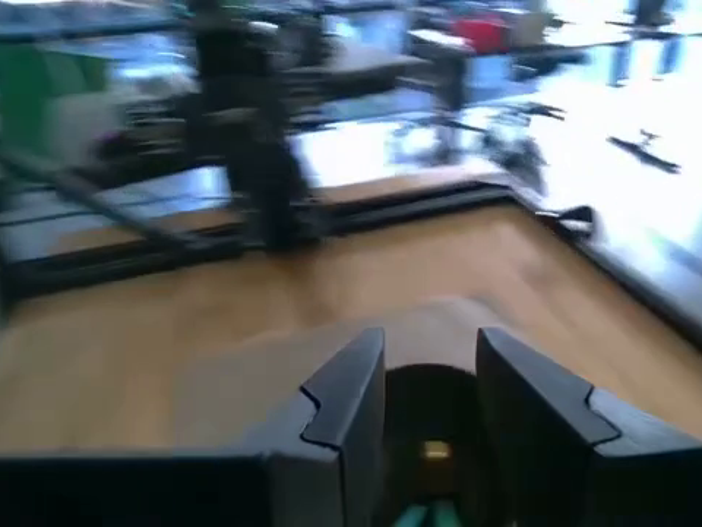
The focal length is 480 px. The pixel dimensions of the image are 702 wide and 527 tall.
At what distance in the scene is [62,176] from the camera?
0.59 m

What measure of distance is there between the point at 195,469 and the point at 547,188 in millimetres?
3060

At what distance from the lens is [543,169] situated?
2.92m

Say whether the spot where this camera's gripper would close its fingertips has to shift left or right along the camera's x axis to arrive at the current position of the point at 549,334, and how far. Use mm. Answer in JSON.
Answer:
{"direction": "right", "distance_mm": 197}

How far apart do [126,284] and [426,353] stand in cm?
42.1

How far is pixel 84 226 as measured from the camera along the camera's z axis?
785 mm

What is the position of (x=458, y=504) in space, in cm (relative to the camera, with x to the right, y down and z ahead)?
(8.1, 18.0, 34.8)

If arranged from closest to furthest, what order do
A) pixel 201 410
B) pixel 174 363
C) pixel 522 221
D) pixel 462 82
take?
1. pixel 201 410
2. pixel 174 363
3. pixel 522 221
4. pixel 462 82

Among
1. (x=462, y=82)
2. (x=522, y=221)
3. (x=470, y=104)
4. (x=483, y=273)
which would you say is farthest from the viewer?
(x=470, y=104)

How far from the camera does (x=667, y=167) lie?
293.7cm

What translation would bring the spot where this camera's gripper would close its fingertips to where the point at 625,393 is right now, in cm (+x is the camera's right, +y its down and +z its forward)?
(23.8, 10.3, 31.5)

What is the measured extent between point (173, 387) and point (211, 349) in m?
0.06

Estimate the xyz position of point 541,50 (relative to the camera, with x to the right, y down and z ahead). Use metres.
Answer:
(0.973, -1.083, 2.336)

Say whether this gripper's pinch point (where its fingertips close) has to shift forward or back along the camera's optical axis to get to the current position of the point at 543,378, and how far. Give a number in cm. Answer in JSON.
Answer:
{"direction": "back", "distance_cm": 3.3}

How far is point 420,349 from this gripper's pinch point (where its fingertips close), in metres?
0.41

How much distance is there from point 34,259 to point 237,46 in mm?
453

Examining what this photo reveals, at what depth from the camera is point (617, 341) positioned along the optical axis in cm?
48.1

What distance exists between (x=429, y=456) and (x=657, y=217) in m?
2.61

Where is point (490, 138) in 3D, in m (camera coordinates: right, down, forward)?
(0.898, -0.800, 2.977)

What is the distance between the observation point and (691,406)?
402mm

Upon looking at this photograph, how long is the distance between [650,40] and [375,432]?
3.16 m

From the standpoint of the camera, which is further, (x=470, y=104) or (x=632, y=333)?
(x=470, y=104)

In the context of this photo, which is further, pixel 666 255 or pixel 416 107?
pixel 416 107

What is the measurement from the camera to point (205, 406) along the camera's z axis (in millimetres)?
468

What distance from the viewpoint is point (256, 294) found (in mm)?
616

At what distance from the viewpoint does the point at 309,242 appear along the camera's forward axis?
0.71m

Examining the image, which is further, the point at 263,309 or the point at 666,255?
the point at 666,255
